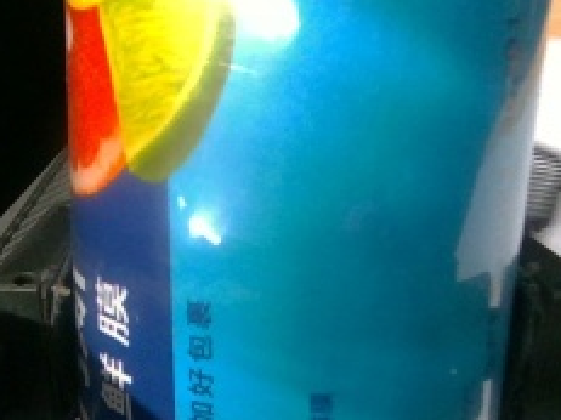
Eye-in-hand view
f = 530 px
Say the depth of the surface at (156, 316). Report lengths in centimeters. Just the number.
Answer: 6.1
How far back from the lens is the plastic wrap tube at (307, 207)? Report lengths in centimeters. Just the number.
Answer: 5.6
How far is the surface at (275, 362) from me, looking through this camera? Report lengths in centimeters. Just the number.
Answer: 5.9
